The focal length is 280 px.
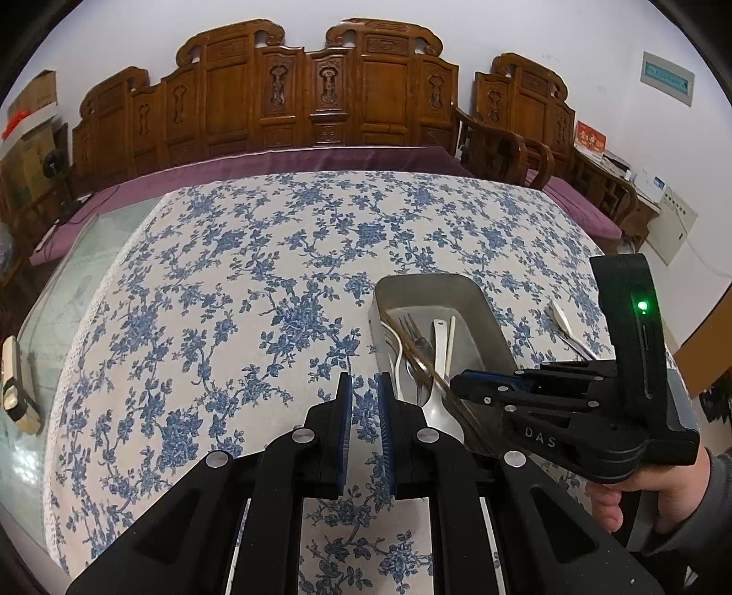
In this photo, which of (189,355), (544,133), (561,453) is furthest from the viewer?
(544,133)

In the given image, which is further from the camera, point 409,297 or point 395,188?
point 395,188

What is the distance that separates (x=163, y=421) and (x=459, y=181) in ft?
2.46

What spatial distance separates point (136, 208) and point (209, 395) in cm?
59.1

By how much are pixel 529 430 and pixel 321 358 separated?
0.22 meters

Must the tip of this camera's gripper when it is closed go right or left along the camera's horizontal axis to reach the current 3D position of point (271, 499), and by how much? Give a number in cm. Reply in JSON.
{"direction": "left", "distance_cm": 2.2}

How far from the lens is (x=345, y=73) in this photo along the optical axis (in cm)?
89.4

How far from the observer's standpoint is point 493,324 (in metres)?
0.27

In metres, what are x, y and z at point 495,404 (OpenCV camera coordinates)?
(0.082, 0.059, 0.157)

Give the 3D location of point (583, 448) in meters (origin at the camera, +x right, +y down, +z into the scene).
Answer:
(0.097, 0.061, 0.085)

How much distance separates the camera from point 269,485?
2.30 inches

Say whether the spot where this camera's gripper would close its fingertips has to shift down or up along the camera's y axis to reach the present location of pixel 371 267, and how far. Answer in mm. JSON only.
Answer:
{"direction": "up", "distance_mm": 95}

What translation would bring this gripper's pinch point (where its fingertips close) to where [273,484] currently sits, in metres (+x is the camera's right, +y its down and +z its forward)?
(-0.023, 0.009, -0.071)

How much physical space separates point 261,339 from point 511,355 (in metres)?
0.26

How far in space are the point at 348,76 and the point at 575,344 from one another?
1.27m

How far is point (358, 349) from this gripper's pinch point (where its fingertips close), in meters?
0.17

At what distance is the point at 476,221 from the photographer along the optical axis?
50.1cm

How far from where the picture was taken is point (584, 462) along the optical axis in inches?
3.33

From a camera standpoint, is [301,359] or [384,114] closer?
[301,359]

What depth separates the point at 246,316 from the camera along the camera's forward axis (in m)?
0.32

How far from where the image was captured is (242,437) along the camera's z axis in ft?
0.74

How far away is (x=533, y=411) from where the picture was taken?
127 mm

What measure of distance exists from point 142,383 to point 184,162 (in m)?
1.24

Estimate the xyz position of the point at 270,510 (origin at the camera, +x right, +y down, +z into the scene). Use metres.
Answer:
(-0.022, 0.046, 0.050)

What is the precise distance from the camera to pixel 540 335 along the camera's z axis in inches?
12.91

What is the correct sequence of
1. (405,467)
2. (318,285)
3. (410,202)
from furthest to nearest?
(410,202) > (318,285) > (405,467)
